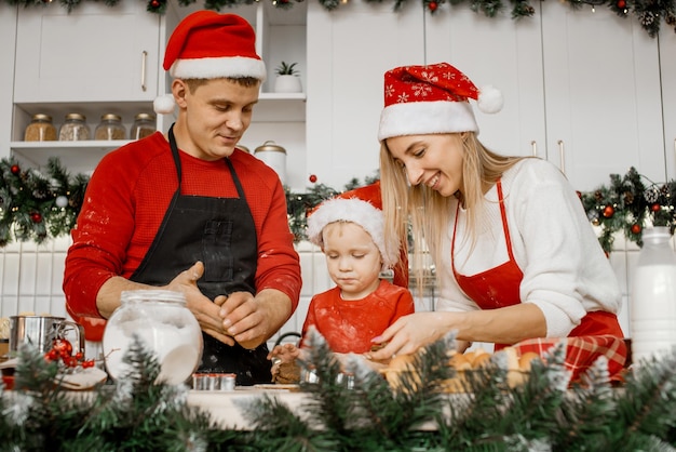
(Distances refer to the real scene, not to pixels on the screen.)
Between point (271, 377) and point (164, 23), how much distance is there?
2.04 m

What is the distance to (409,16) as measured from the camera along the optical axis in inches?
132

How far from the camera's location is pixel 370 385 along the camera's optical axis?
28.9 inches

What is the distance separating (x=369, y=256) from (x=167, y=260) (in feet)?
1.82

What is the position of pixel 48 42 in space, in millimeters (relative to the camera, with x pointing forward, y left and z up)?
(3379, 1274, 804)

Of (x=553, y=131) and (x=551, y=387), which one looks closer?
(x=551, y=387)

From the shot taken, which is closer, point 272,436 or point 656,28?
point 272,436

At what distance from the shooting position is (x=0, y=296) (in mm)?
3445

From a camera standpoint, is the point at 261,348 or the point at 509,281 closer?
the point at 509,281

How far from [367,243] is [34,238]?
1.80m

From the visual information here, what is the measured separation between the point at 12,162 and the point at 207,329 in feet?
6.52

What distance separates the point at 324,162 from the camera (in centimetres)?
324

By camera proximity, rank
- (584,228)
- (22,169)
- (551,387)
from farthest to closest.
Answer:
(22,169) > (584,228) > (551,387)

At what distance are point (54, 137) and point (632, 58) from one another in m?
2.53

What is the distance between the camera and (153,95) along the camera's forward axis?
10.8 ft

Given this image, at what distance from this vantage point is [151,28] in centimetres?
335

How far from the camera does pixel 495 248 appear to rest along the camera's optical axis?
1.62m

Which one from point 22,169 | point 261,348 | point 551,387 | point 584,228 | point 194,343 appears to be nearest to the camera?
point 551,387

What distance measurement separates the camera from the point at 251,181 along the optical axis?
1877 millimetres

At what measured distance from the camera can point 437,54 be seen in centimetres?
332

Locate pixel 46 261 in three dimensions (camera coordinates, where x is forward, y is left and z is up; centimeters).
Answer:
(347, 131, -16)

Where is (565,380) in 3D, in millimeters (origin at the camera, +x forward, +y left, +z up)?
(731, -216, -146)

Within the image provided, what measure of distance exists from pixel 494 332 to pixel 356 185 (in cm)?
189
